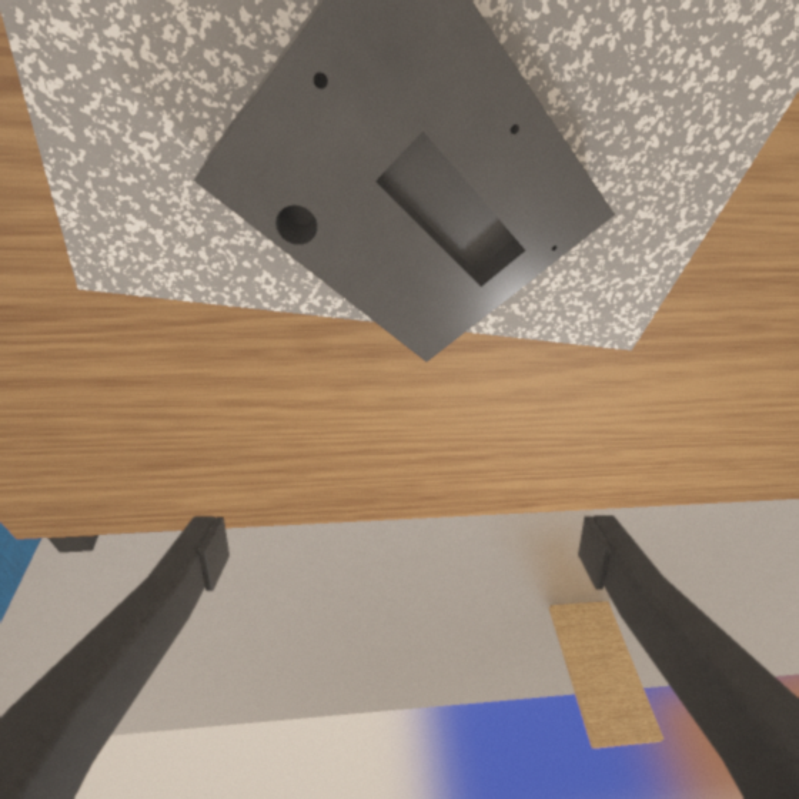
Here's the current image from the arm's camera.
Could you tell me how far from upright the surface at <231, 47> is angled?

90 deg.

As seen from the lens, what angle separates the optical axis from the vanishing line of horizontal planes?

46 deg.

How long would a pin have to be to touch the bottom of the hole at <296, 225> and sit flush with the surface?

3cm.

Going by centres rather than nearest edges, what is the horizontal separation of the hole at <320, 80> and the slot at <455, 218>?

12cm.

